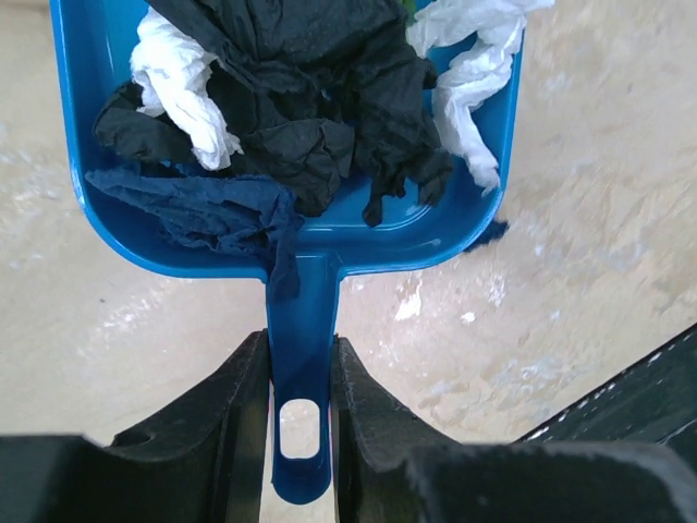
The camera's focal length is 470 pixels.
(1) please estimate depth for pixel [635, 114]
Tell me briefly.
Solution: Roughly 0.376 m.
(2) please estimate depth for pixel [195, 498]
Tell me briefly.
Solution: Roughly 0.049 m.
(3) please estimate depth for pixel [320, 257]
Tell me briefly.
Solution: Roughly 0.132 m.
(4) please estimate depth for pixel [333, 325]
Tell me briefly.
Solution: Roughly 0.133 m.
(5) please estimate depth for pixel [99, 62]
Tell me briefly.
Solution: Roughly 0.118 m.
